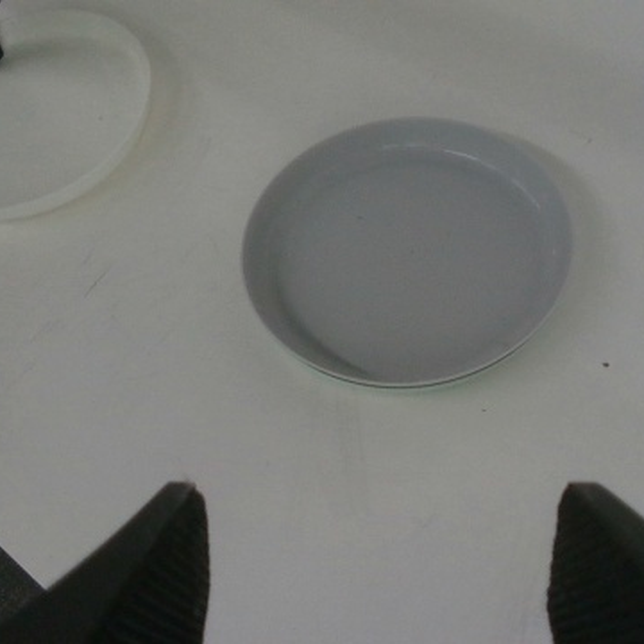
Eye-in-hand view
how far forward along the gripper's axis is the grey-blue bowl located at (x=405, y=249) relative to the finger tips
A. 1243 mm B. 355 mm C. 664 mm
B. 355 mm
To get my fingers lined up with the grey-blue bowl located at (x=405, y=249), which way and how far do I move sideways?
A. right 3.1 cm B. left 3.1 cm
A. right 3.1 cm
